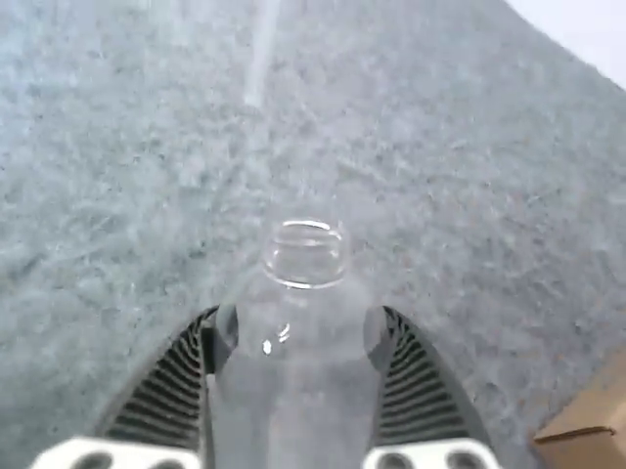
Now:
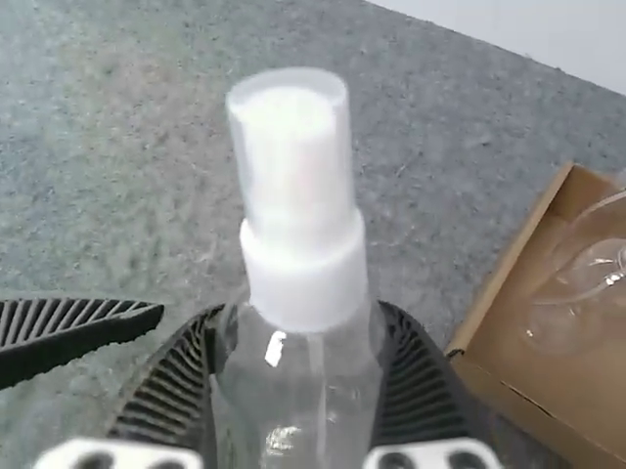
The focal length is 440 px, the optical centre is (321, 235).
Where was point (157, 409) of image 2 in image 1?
on the gripper
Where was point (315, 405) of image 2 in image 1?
moved
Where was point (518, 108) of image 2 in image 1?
out of view
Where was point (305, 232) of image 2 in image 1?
moved
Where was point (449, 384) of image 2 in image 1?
on the gripper
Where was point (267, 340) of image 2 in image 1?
moved
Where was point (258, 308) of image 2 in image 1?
moved
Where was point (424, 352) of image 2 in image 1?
on the gripper
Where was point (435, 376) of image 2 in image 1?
on the gripper
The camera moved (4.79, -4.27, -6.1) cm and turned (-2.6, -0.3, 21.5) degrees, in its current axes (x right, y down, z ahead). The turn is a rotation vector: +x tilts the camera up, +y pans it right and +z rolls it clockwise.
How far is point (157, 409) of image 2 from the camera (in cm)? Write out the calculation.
In image 1: it moves with the camera, so can't triangulate
Depth by eye: about 8.6 cm
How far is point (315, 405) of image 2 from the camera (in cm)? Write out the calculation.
In image 1: it moved, so can't triangulate
Depth by eye: about 10.5 cm
